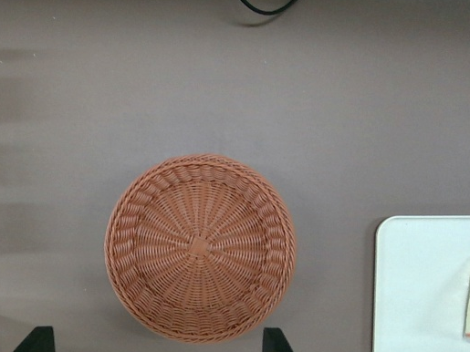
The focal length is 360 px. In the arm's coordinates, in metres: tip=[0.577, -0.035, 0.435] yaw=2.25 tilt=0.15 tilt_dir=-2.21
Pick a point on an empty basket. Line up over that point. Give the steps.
Empty basket: at (198, 246)
Spot straight below the gripper: (188, 244)
Error right in the picture ≈ 0.016 m
Error up in the picture ≈ -0.004 m
Picture right, in the arm's axes = (cos(yaw), sin(yaw)) = (cos(2.25), sin(2.25)) = (-0.628, 0.778)
Picture up, in the arm's axes = (-sin(yaw), cos(yaw)) = (-0.778, -0.628)
Move = error right * picture right + error up * picture up = 0.016 * (-0.628, 0.778) + (-0.004) * (-0.778, -0.628) = (-0.007, 0.015) m
New position = tip + move = (0.577, -0.035) + (-0.007, 0.015) = (0.570, -0.020) m
Length of the move = sqrt((-0.007)^2 + 0.015^2) = 0.017 m
Lined up before the move (within 0.02 m)? 0.017 < 0.02, so yes
